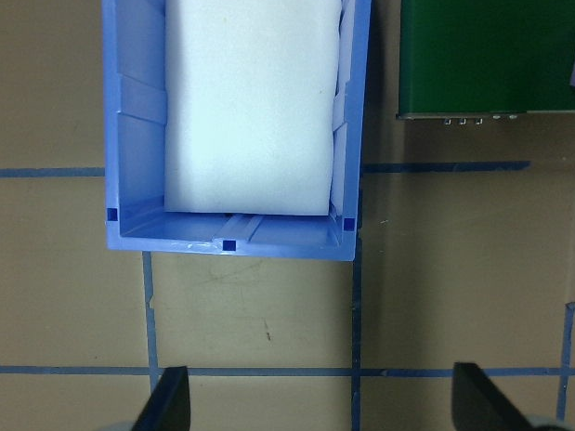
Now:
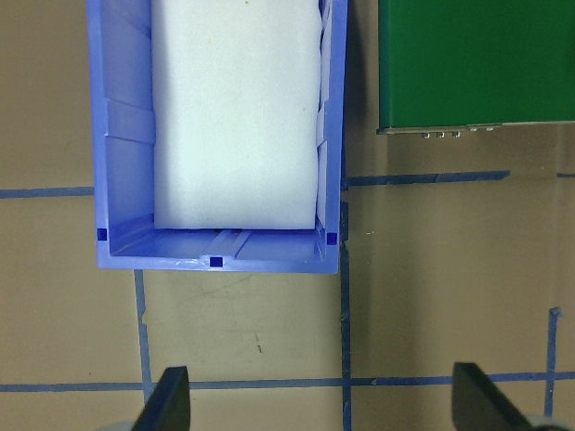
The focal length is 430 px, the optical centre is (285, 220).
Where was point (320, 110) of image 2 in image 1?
[337, 93]
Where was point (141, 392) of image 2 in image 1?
[147, 377]
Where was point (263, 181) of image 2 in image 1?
[277, 165]
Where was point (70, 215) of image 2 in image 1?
[78, 197]
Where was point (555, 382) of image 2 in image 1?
[570, 377]
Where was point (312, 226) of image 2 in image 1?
[326, 212]
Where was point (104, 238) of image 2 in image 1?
[114, 218]
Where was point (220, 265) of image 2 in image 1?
[233, 248]
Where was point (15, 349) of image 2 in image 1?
[21, 331]
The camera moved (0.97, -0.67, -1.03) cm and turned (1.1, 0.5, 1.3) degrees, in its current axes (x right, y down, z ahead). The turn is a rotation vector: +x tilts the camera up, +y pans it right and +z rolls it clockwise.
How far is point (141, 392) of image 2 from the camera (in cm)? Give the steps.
In image 1: (147, 377)
Lens distortion: small
Corrected for the turn = (147, 377) rotated by (-1.1, -0.5, -1.3) degrees = (146, 390)
Disparity in x = 146 - 141 = 5 px, too small to triangulate
Estimated depth: about 53.8 cm
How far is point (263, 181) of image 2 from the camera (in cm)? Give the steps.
In image 1: (277, 165)
Lens distortion: small
Corrected for the turn = (277, 165) rotated by (-1.1, -0.5, -1.3) degrees = (272, 174)
Disparity in x = 272 - 263 = 9 px, too small to triangulate
Estimated depth: about 45.5 cm
